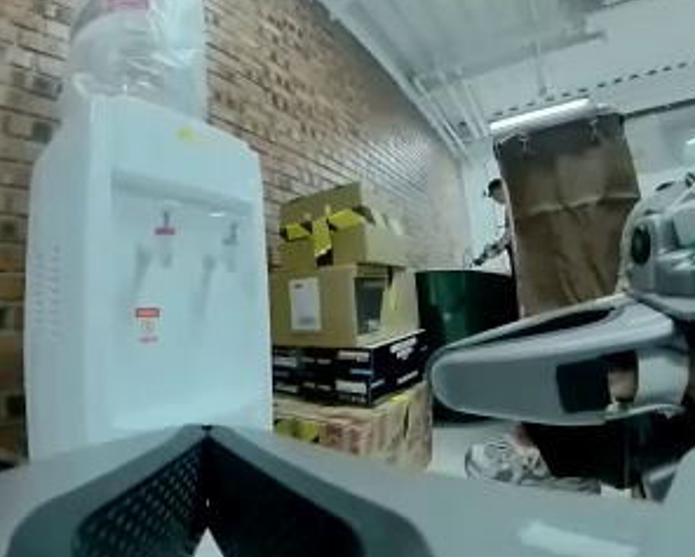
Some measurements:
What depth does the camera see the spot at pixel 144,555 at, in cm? The camera is 6.4 centimeters from the spot at pixel 144,555.
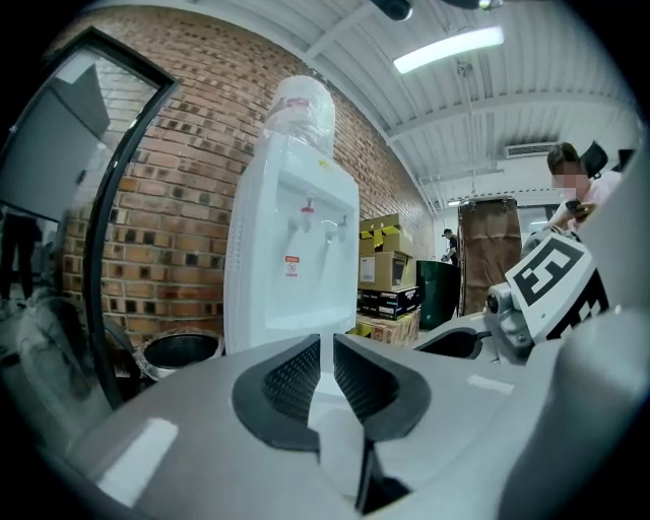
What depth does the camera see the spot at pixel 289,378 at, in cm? The camera is 6.6 centimeters from the spot at pixel 289,378.
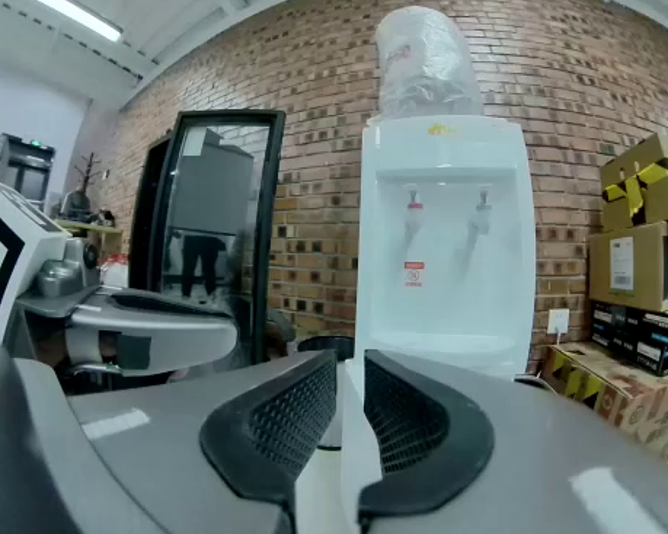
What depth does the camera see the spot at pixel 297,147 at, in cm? The camera is 89.4 centimeters from the spot at pixel 297,147.
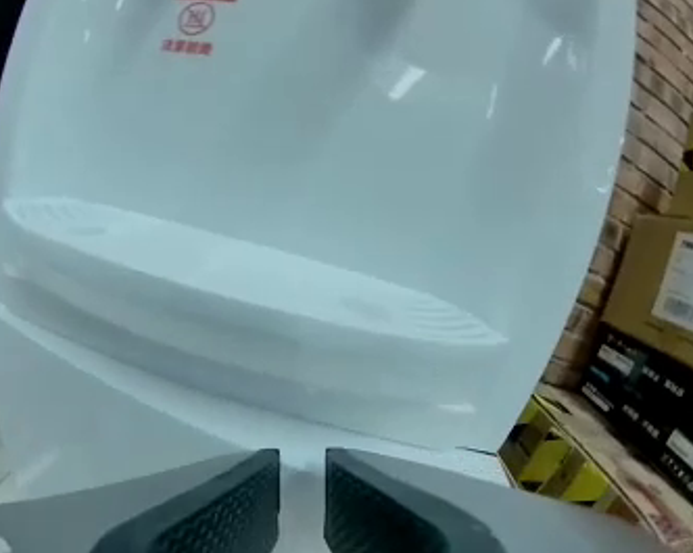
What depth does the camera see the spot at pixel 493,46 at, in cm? The camera is 12.4 centimeters from the spot at pixel 493,46.
